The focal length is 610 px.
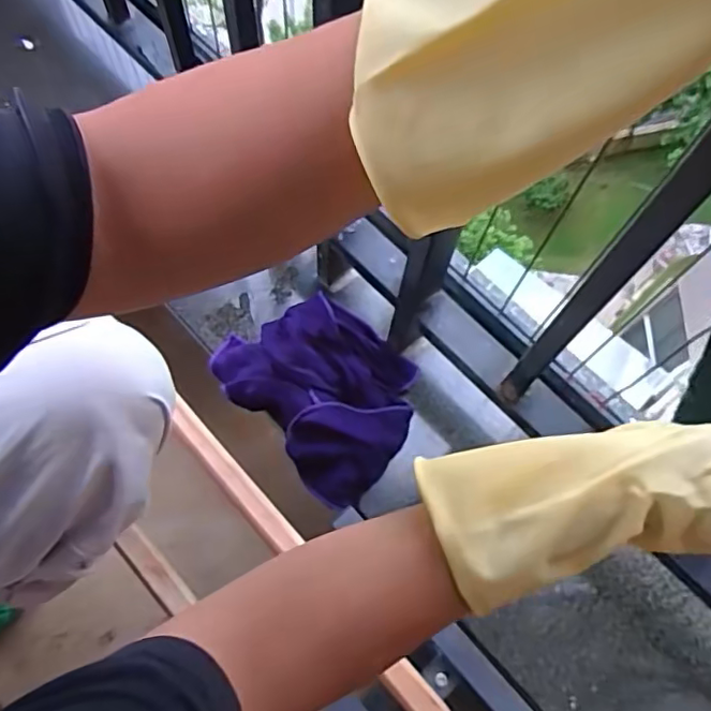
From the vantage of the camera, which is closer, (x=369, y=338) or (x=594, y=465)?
(x=594, y=465)

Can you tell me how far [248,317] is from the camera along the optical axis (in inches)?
27.71

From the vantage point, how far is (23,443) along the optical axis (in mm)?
395

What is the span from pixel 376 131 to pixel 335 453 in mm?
418

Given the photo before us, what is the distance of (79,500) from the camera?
1.358ft

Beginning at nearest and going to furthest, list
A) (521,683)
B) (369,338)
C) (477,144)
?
1. (477,144)
2. (521,683)
3. (369,338)

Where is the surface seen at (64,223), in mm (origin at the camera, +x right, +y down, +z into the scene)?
(-118, -53, 245)

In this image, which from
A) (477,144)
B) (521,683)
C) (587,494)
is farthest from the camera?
(521,683)

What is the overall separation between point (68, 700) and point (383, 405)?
42.2cm

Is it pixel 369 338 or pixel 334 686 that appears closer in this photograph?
pixel 334 686

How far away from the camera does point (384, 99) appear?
0.705ft

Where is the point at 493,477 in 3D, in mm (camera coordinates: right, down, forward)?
(74, 66, 332)

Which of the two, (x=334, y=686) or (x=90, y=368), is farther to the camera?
(x=90, y=368)

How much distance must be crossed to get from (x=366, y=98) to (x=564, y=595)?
21.37 inches

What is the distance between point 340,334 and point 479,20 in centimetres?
48.8

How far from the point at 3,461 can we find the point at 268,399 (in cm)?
28.7

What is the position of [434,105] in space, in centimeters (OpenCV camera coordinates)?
(2.6, -8.2, 20.9)

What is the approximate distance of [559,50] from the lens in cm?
19.2

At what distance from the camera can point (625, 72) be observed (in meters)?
0.19

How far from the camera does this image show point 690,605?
1.974 feet

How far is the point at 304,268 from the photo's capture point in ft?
2.41

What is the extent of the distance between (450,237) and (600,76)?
0.39 m

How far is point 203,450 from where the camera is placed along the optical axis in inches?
23.23
